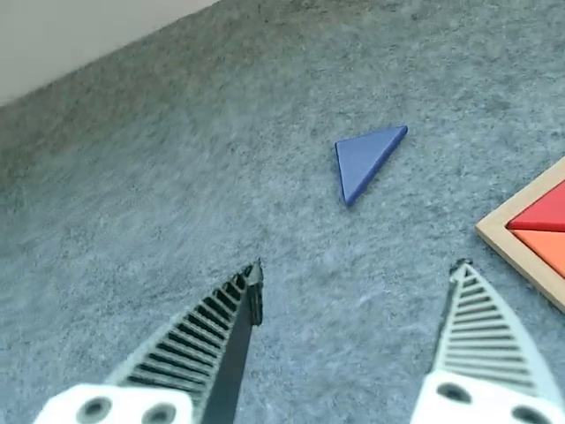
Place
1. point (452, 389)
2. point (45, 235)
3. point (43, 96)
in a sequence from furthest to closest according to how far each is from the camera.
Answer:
point (43, 96) > point (45, 235) > point (452, 389)

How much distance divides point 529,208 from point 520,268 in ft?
0.107

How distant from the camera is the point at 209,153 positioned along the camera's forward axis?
32.1 centimetres

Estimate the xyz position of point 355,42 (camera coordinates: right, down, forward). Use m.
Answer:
(0.058, -0.135, 0.319)

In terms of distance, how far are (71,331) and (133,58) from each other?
27.9 centimetres

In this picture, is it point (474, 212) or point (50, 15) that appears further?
point (50, 15)

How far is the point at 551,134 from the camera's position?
0.764 feet

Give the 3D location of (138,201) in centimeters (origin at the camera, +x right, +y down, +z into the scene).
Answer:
(-11.7, -0.8, 32.6)

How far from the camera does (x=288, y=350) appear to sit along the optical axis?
0.231m

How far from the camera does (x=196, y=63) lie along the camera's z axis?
37.8 centimetres

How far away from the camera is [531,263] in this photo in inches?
7.93

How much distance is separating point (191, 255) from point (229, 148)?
90 millimetres

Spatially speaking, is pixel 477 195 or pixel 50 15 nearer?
pixel 477 195

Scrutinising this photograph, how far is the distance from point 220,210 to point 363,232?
0.350 ft

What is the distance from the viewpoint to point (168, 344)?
3.62 inches

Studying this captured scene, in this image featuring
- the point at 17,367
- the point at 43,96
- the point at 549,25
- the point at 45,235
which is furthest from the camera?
the point at 43,96

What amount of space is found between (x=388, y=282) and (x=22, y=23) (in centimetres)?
44.1

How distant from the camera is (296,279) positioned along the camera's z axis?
0.814ft

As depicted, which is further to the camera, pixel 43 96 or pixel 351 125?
pixel 43 96

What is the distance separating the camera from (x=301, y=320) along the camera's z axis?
0.236m

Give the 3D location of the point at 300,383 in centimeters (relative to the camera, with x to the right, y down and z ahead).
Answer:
(1.0, 9.5, 22.1)

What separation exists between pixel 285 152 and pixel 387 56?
0.106 m

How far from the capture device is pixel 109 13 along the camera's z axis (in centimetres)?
41.6
